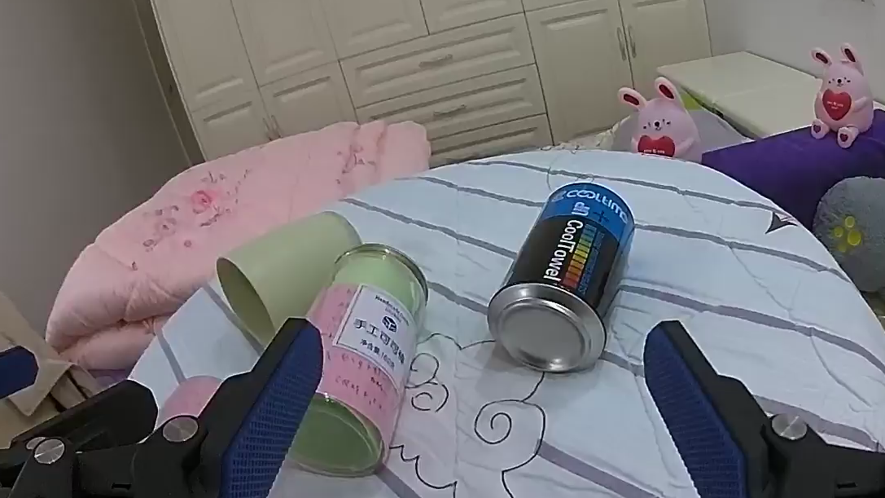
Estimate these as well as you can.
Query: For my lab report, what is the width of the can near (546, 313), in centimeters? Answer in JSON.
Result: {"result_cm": 5.6}
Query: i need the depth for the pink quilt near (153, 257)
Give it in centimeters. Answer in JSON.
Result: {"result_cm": 91.3}
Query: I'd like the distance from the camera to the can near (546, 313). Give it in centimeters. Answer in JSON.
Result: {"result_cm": 24.2}
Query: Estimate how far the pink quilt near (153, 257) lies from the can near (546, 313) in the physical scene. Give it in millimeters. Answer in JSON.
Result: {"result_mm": 998}
